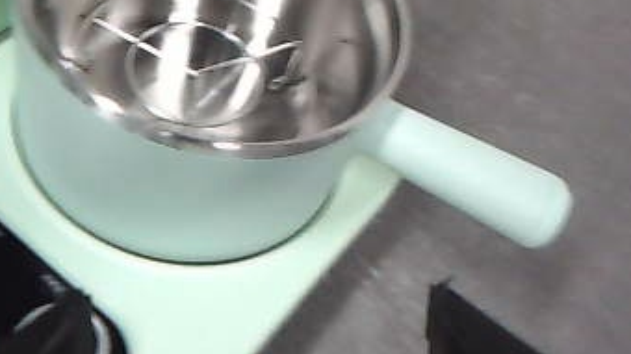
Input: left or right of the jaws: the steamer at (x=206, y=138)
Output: left
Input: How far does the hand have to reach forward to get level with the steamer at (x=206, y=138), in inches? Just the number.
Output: 6.2
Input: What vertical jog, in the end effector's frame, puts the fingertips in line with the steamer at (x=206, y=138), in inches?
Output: down 1.5
